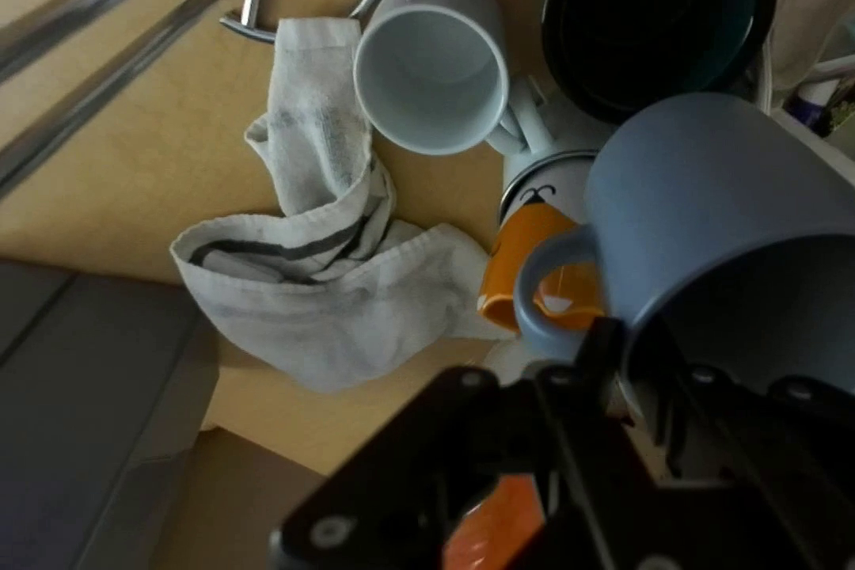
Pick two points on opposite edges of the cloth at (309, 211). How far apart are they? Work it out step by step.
Real size ≈ 16.9 cm
Edge pixels: (183, 282), (386, 169)
Apparent size = √((386 − 183)² + (282 − 169)²) = 232 px
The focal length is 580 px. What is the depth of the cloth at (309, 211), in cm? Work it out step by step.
Depth = focal length × real size / apparent size = 580 × 16.9 / 232 = 42.2 cm
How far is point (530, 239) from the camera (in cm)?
29.2
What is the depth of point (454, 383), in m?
0.12
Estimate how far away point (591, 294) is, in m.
0.27
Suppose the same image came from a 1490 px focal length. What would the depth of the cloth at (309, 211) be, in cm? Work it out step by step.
Depth = focal length × real size / apparent size = 1490 × 16.9 / 232 = 108.5 cm
